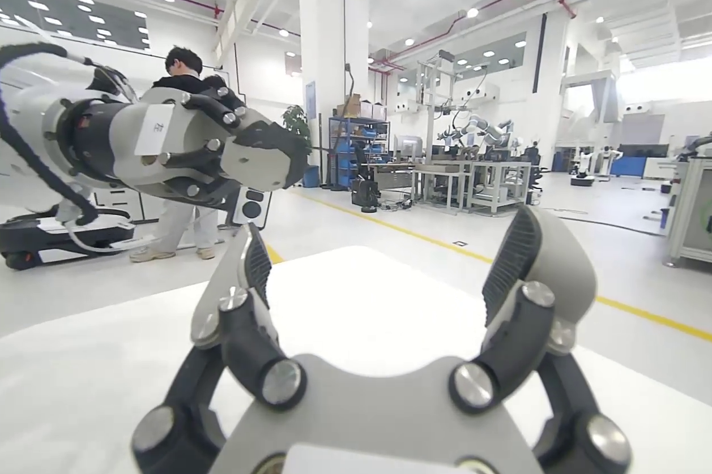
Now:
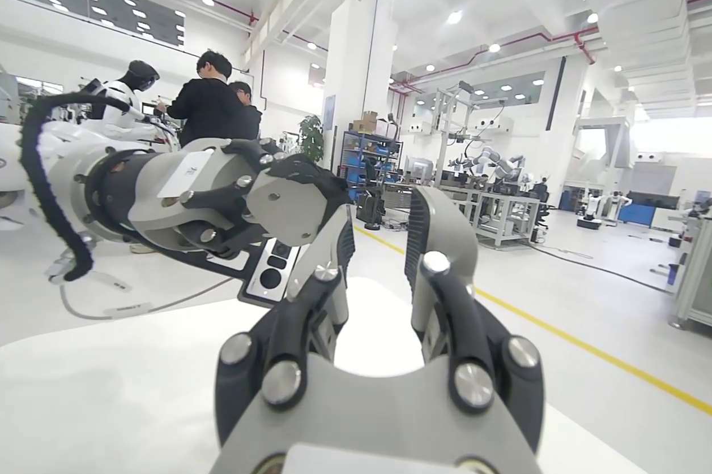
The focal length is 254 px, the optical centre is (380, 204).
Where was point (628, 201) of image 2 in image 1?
[619, 154]
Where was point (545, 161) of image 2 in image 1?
[534, 124]
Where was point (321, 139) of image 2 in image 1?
[307, 129]
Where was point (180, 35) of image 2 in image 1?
[145, 38]
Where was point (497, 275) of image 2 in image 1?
[494, 239]
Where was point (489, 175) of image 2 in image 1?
[479, 145]
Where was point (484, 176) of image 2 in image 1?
[475, 146]
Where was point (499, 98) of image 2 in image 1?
[482, 64]
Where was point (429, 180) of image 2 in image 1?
[420, 156]
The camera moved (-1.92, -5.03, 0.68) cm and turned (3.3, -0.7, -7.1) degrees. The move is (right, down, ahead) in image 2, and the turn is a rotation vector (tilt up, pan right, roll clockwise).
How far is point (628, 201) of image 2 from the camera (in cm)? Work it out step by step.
Same point in image 1: (619, 154)
Lens distortion: small
Without the rotation = (619, 154) rotated by (-3.3, 0.7, 7.1) degrees = (627, 199)
Shift in y = 199 − 201 = -2 px, too small to triangulate
Depth ≈ 580.5 cm
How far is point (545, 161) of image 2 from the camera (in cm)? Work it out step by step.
Same point in image 1: (534, 124)
Lens distortion: small
Without the rotation = (534, 124) rotated by (-3.3, 0.7, 7.1) degrees = (544, 159)
Shift in y = 159 − 161 = -2 px, too small to triangulate
Depth ≈ 602.0 cm
